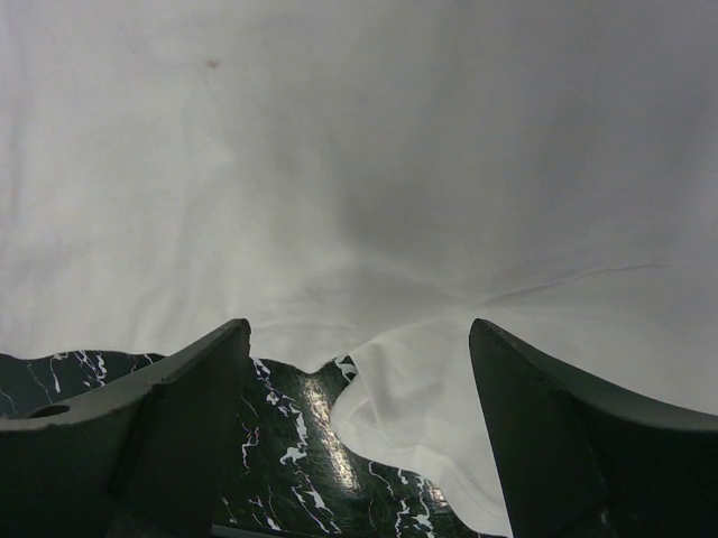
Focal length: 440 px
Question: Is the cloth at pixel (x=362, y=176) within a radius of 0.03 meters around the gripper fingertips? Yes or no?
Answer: No

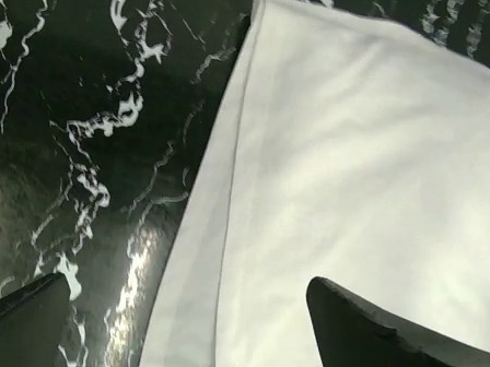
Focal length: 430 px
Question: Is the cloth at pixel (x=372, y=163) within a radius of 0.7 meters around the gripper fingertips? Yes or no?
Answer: Yes

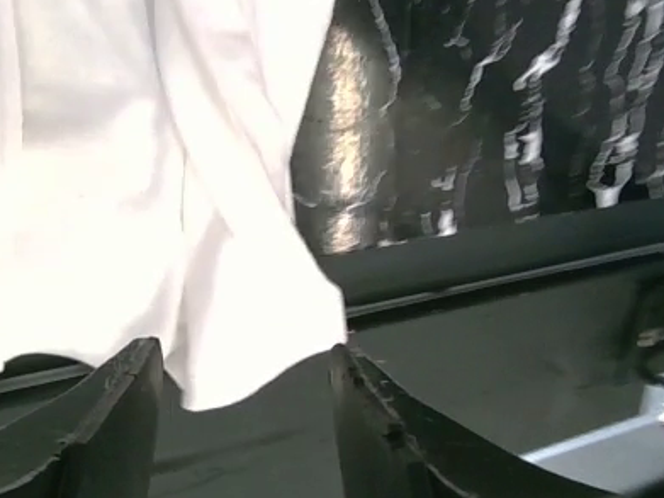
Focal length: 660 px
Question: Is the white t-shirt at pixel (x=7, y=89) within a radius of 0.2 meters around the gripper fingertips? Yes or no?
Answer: Yes

